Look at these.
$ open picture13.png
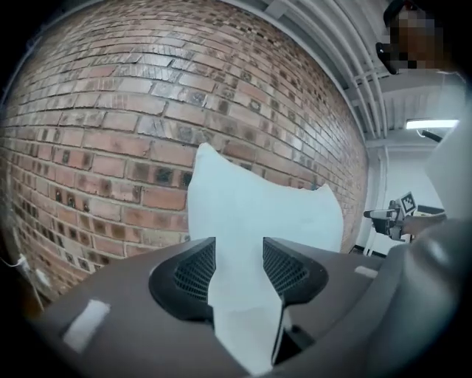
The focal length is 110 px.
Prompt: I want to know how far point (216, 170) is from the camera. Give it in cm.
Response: Approx. 20.8 centimetres.

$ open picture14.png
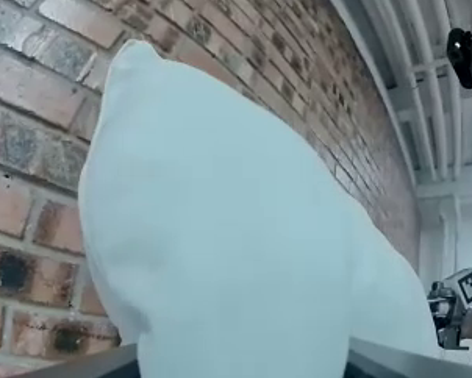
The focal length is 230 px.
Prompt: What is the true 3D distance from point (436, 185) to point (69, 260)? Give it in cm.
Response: Approx. 324.7 centimetres.

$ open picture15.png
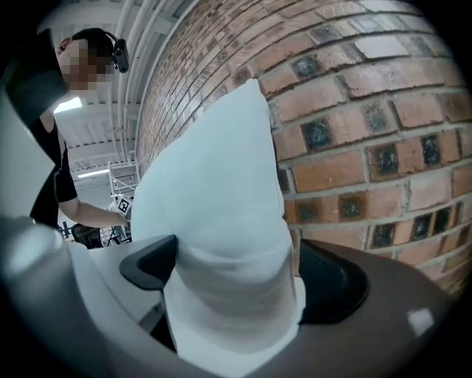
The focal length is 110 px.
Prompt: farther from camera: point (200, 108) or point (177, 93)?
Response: Point (177, 93).

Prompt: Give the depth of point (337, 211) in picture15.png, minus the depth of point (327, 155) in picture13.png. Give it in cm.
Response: -44.4 centimetres.

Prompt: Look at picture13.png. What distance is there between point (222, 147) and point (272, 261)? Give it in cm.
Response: Approx. 30.3 centimetres.

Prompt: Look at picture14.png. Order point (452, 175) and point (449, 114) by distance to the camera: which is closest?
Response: Point (449, 114).

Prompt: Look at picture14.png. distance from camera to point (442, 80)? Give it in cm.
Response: Approx. 131.7 centimetres.

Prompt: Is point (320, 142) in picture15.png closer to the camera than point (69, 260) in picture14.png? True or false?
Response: True.

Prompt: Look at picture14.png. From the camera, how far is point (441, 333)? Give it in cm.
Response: Approx. 29.9 centimetres.

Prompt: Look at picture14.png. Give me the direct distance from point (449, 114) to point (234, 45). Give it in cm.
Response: Approx. 211.0 centimetres.

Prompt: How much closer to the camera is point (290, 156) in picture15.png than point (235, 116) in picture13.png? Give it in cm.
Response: 14.9 centimetres.

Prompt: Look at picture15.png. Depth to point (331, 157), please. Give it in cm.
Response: Approx. 13.3 centimetres.

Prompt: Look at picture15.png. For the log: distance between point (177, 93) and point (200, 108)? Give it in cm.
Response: Approx. 23.4 centimetres.

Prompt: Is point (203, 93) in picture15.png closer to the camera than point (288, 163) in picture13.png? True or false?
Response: True.

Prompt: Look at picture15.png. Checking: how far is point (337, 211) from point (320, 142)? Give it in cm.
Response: Approx. 11.2 centimetres.

